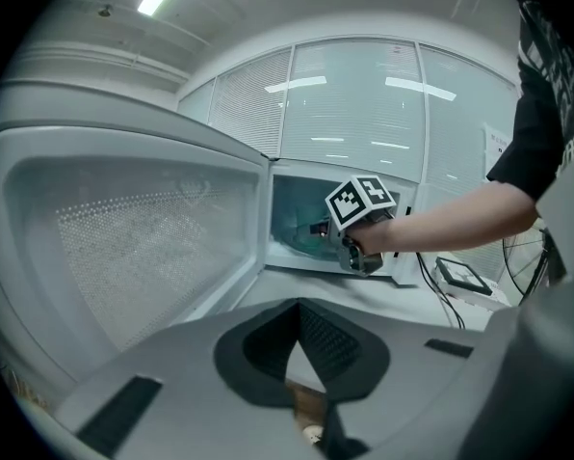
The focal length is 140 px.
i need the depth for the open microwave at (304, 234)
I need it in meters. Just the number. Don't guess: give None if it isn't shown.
0.361

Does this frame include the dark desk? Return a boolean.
False

